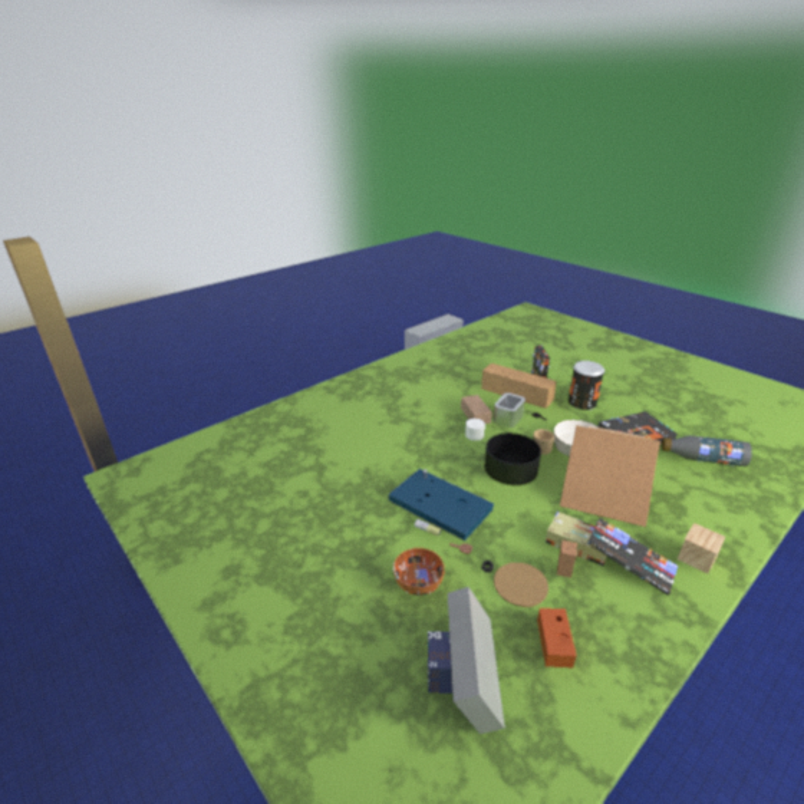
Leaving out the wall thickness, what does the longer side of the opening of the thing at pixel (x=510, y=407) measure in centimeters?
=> 6
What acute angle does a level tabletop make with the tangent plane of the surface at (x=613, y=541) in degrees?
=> 17
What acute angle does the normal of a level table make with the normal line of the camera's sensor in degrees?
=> 59
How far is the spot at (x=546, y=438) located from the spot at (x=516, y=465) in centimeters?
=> 18
